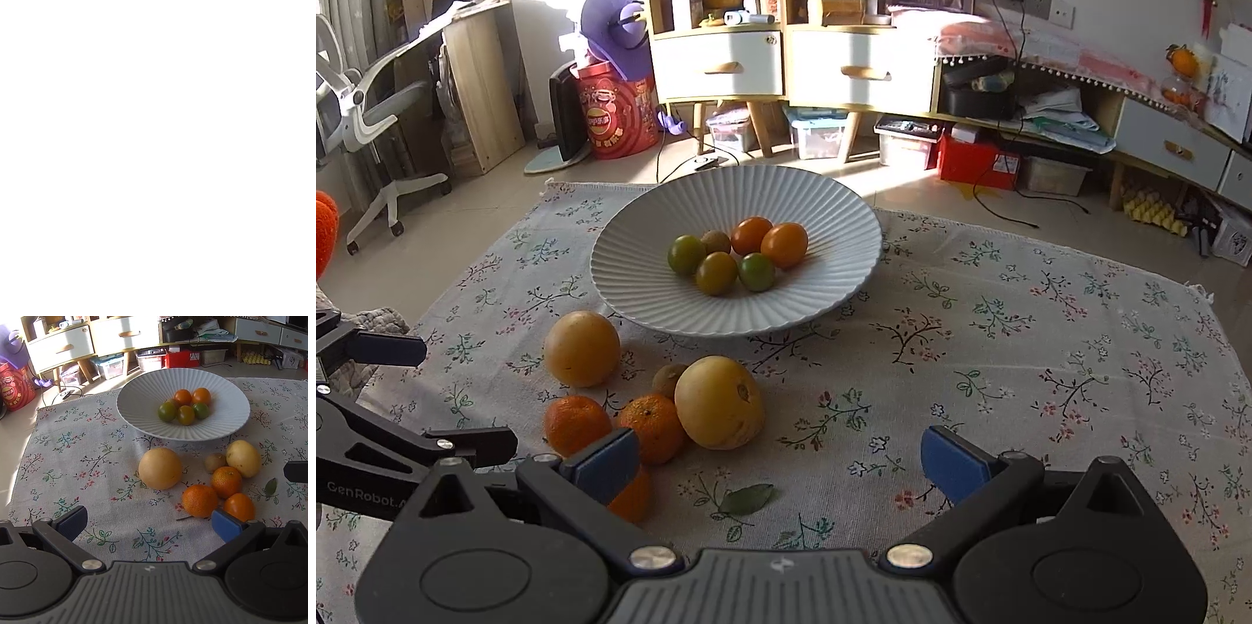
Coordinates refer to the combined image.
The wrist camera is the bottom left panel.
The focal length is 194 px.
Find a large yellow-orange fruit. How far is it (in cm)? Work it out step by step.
Pixel: (160, 471)
Opposite edges: (138, 468), (182, 468)
Size in pixels = 182 − 138 = 44 px
Actual size ≈ 5.0 cm
Depth = focal length × actual size / size in pixels = 194 × 5.0 / 44 = 22.0 cm
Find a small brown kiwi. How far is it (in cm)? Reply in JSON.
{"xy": [215, 462], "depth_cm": 22.3}
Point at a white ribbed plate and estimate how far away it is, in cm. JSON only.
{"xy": [139, 401], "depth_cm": 30.9}
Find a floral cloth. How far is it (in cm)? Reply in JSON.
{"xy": [72, 453], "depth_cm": 27.3}
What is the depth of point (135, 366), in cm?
114.7
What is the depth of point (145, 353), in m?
1.048
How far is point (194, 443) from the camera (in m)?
0.273
